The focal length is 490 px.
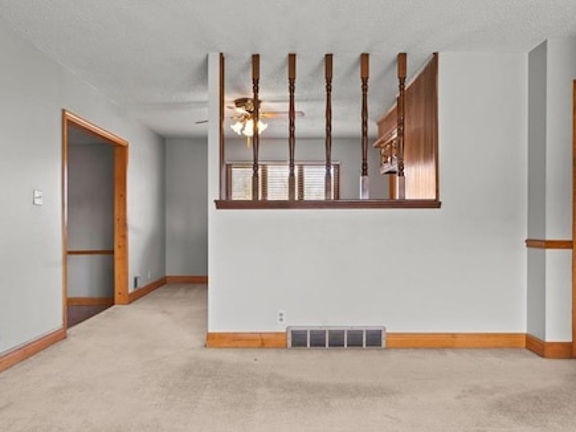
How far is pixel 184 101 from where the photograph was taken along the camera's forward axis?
5885 millimetres

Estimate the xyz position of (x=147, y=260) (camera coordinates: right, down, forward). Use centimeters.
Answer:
(-220, 70, 753)

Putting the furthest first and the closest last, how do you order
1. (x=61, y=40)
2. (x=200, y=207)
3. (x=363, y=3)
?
(x=200, y=207), (x=61, y=40), (x=363, y=3)

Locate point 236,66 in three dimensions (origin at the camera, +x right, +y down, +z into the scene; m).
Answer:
(-0.48, -1.39, 4.56)

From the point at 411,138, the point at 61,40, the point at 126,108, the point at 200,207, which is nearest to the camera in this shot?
the point at 61,40

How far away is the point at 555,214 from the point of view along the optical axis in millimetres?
3903

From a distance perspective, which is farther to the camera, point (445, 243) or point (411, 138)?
point (411, 138)

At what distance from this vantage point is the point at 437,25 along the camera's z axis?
3668 millimetres

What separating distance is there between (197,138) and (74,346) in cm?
502

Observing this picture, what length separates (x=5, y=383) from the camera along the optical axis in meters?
3.13

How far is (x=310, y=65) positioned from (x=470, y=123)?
1526 millimetres

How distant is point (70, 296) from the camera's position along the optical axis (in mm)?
7064

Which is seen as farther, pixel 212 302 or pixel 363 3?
pixel 212 302

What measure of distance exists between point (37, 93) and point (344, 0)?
103 inches

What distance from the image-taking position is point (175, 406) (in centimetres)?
275

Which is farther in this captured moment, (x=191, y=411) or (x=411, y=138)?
(x=411, y=138)

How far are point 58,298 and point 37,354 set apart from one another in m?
0.63

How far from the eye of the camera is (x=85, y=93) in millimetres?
5057

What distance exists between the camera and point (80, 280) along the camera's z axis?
23.2 feet

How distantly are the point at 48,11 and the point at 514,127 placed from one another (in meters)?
3.74

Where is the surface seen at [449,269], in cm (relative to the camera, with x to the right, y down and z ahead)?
(138, 46, 420)

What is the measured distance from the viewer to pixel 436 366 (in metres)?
3.60

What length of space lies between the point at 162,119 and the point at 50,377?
445 centimetres
